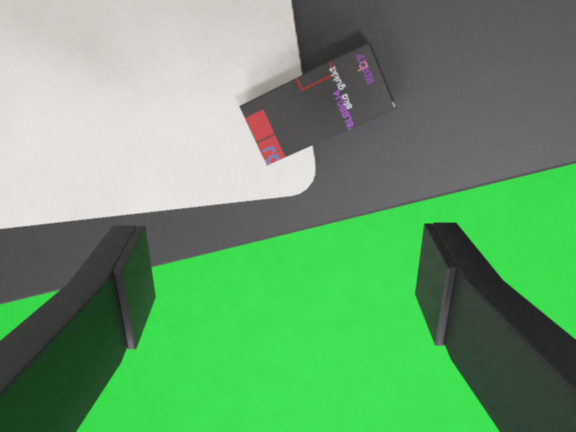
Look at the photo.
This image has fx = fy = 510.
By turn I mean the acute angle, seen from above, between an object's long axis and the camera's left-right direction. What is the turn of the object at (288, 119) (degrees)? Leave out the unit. 25
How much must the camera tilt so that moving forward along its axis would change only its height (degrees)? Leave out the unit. 20
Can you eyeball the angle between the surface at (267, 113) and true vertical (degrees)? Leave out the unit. 90
